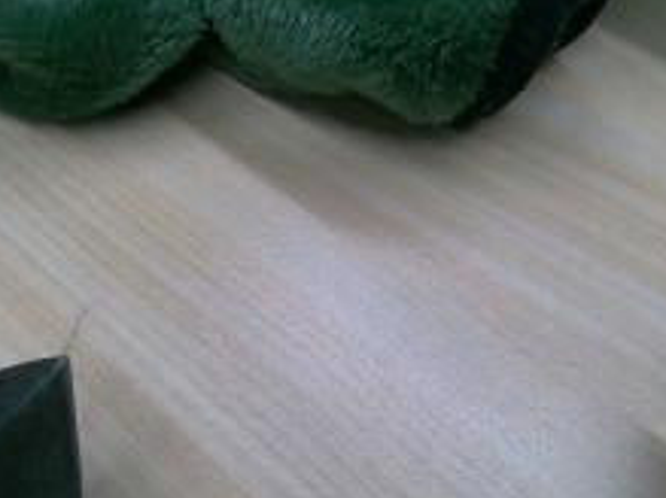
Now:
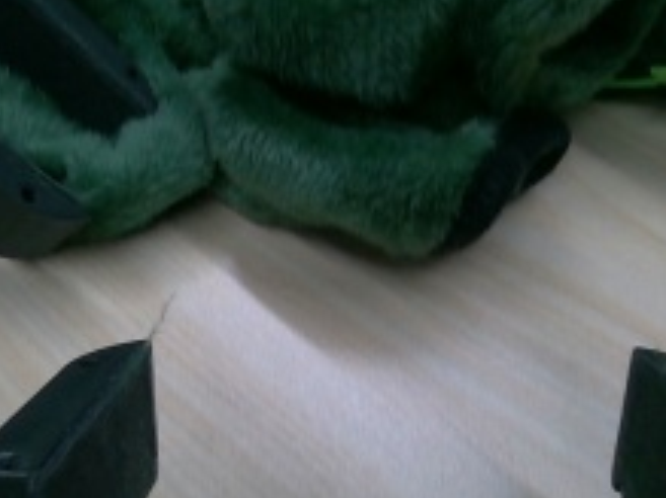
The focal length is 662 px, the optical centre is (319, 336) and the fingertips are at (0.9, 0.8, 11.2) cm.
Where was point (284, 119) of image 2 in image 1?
out of view
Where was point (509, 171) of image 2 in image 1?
[550, 17]
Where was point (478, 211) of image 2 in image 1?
[515, 65]
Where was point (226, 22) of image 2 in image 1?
out of view
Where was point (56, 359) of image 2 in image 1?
[21, 246]
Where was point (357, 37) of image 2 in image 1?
out of view
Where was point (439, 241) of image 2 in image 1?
[468, 103]
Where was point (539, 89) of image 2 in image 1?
out of view
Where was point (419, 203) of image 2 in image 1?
[449, 54]
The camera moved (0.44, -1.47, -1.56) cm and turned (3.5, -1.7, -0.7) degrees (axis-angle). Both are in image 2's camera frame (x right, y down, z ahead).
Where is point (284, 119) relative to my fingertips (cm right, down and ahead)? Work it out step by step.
Match in image 1: out of view, so can't triangulate
Depth by eye ≈ 13.2 cm
Right of the camera = (x − centre x) × depth ÷ focal length = (284 − 319) × 13.2 ÷ 662 = -0.7 cm
Down from the camera = (y − centre y) × depth ÷ focal length = (119 − 336) × 13.2 ÷ 662 = -4.3 cm
From the fingertips = (right, down, depth) − fingertips = (-0.7, -4.3, 13.2) − (0.9, 0.8, 11.2) = (-1.6, -5.1, 2.0) cm
Between the fingers? no
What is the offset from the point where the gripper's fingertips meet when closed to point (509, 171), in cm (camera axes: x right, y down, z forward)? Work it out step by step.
Match in image 1: (550, 17)
Lens distortion: small
With the camera's turn undone = (550, 17) rotated by (-3.5, 1.7, 0.7) degrees = (569, 65)
Shift in y = 65 − 171 = -106 px
Pixels from centre = 65 − 336 = -271 px
Depth = (focal length × move down − pixels from centre × move ahead) ÷ shift = (662 × (-1.47) − (-271) × (-1.56)) ÷ (-106) = (-973.14 − 422.76) ÷ (-106) = -1395.9 ÷ (-106) = 13.2 cm
Right of the camera = (x − centre x) × depth ÷ focal length = (509 − 319) × 13.2 ÷ 662 = 3.8 cm
Down from the camera = (y − centre y) × depth ÷ focal length = (171 − 336) × 13.2 ÷ 662 = -3.3 cm
From the fingertips = (right, down, depth) − fingertips = (3.8, -3.3, 13.2) − (0.9, 0.8, 11.2) = (2.9, -4.1, 2.0) cm
Between the fingers? no
